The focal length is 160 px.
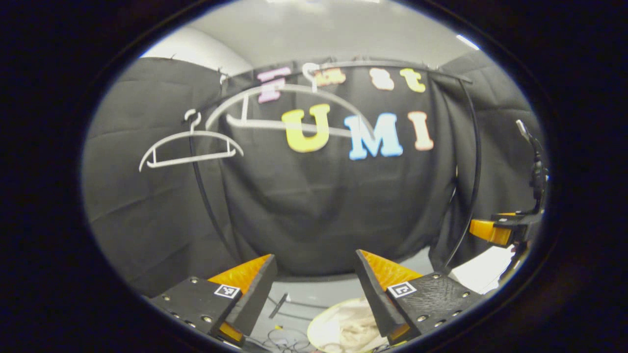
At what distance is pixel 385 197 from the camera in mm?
839

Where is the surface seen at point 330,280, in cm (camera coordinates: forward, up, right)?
(106.7, -97.1, 14.4)

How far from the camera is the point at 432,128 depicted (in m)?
0.711

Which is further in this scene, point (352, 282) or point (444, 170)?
point (352, 282)

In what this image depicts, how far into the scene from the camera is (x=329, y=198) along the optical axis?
894 millimetres

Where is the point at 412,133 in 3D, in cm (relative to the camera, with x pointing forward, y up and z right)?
(74.6, 30.6, 58.0)

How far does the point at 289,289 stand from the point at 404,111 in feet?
5.600

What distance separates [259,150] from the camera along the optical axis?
872mm

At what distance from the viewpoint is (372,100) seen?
764mm

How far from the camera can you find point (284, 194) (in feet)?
2.984

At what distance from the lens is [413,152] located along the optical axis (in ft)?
2.530

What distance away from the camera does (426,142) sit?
0.733 meters

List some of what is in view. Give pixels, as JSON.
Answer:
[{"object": "round laundry hamper", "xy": [314, 329]}]

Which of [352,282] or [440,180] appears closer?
[440,180]

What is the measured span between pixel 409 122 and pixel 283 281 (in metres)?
1.666

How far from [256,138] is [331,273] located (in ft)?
4.084

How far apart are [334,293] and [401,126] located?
1440mm
